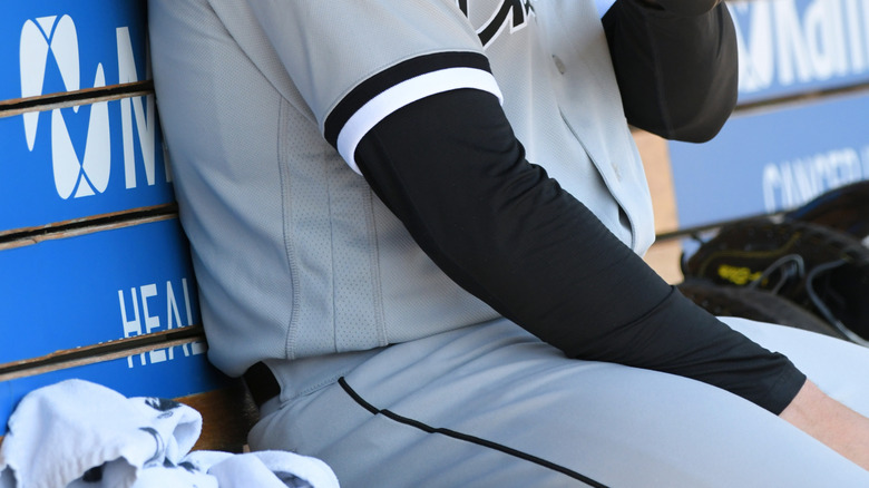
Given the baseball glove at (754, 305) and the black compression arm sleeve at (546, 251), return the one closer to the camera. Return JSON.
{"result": "black compression arm sleeve"}
